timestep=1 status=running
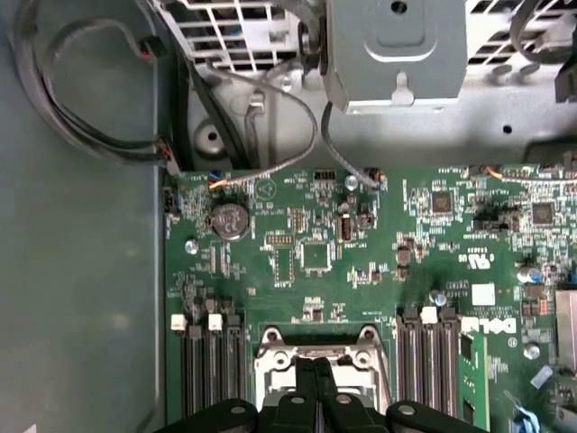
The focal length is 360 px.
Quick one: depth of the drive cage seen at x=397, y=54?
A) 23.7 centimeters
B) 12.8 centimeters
B
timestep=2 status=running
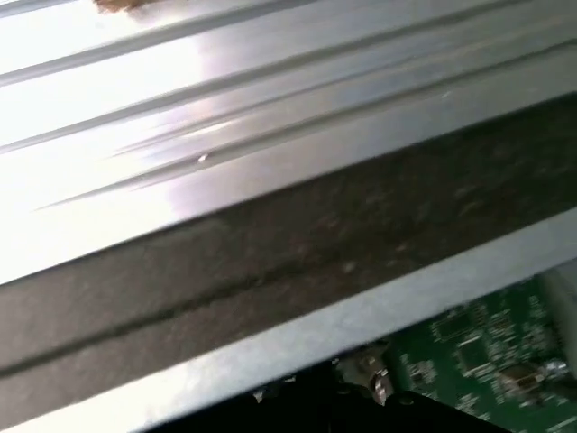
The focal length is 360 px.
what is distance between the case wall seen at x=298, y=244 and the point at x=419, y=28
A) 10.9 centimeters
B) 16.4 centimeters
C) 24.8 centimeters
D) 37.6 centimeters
C
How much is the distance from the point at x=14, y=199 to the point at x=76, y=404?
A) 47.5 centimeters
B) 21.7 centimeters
B
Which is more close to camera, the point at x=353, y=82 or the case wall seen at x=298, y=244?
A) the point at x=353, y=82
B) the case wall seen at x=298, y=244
B
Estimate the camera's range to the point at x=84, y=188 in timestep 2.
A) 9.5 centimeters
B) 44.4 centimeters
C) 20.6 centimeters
C
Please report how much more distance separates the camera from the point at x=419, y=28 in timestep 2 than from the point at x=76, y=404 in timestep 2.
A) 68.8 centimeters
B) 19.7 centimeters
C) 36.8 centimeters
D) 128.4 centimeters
B
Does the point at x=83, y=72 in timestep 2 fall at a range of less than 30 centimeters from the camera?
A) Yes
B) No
A
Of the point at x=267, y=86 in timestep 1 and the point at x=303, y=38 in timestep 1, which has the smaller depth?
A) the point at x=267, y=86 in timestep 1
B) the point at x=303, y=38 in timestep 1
B
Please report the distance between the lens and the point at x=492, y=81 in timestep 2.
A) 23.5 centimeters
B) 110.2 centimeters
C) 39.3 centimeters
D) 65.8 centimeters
A
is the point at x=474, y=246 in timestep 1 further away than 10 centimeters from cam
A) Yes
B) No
A
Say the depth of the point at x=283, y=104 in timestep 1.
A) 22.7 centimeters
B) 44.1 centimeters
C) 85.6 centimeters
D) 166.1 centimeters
A
